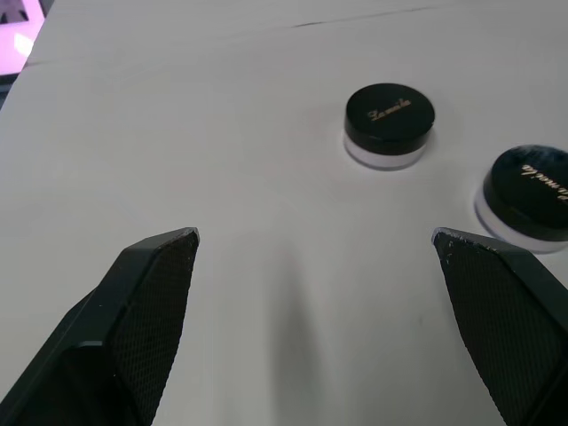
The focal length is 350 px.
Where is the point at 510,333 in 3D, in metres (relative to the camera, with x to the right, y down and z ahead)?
(0.044, 0.023, 0.067)

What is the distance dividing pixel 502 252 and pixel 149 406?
78mm

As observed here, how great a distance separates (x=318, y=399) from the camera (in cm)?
14.3

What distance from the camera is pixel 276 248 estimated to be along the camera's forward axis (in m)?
0.186

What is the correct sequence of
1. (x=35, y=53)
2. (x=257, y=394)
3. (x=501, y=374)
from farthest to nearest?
(x=35, y=53) → (x=257, y=394) → (x=501, y=374)

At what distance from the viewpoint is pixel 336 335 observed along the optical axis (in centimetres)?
15.7

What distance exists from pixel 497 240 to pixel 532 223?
0.100 m

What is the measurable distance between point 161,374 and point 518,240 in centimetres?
17.0

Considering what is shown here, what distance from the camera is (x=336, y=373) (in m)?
0.148

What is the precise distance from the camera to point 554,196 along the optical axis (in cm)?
16.3

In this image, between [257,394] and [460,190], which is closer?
[257,394]

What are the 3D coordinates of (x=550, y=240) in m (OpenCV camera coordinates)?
(0.126, 0.013, 0.162)

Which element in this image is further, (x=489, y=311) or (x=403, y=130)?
(x=403, y=130)

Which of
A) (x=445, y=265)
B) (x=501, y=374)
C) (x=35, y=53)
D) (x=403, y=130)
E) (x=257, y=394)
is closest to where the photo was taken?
(x=501, y=374)

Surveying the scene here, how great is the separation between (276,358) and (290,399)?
1.8 cm

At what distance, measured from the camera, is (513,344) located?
0.066m

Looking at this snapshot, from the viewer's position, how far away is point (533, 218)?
0.521 ft

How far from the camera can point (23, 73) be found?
1.072 ft

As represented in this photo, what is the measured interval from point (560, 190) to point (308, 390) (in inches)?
5.91

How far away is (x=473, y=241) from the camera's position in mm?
83

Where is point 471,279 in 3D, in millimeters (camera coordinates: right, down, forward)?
(44, 16, 81)

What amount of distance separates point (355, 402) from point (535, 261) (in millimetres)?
97

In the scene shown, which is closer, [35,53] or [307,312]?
[307,312]
